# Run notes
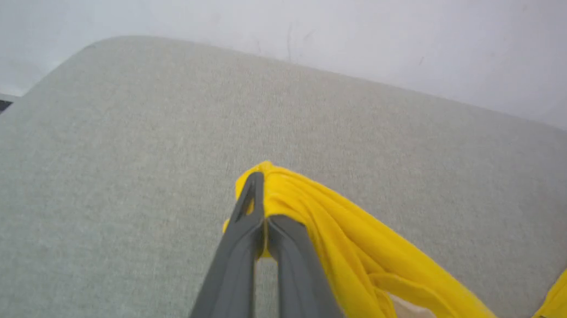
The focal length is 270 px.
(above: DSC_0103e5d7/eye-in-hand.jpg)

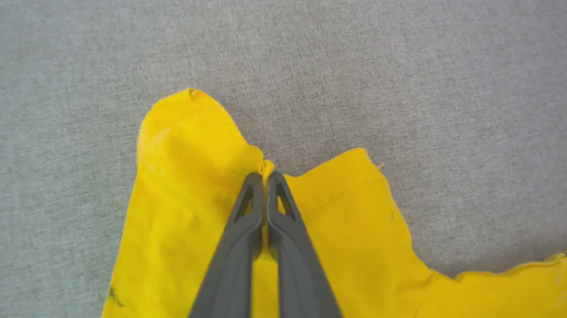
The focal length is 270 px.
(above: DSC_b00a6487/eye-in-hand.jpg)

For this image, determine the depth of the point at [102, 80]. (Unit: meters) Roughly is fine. 0.14
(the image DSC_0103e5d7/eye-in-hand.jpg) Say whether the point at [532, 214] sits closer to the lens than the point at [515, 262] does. No
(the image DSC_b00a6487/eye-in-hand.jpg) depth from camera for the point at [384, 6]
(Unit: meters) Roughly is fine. 0.15
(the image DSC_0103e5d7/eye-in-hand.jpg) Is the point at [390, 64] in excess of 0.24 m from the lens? Yes
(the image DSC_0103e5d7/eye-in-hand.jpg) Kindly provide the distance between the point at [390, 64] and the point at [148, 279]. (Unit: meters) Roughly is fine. 0.55
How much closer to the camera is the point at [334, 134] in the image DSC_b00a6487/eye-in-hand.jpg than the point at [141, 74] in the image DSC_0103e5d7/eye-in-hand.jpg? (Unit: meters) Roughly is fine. 0.14
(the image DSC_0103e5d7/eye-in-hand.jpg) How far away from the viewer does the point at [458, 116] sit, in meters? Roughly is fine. 0.35
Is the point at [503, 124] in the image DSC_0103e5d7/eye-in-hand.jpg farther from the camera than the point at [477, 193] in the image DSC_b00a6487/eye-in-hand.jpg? Yes
